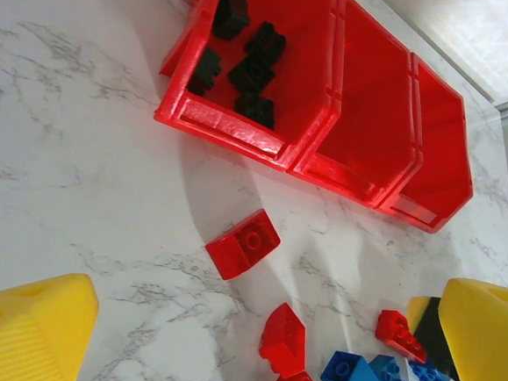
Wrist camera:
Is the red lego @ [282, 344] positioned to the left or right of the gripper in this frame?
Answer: Right
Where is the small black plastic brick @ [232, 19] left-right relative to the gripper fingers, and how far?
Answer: 3.4 cm left
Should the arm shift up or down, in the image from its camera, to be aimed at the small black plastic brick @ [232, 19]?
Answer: Up
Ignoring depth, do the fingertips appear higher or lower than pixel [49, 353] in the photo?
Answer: Higher
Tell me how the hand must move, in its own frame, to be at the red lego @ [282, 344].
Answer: 1.0 cm right, then 15.5 cm down, then 9.6 cm forward
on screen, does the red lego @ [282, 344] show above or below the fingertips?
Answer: Below
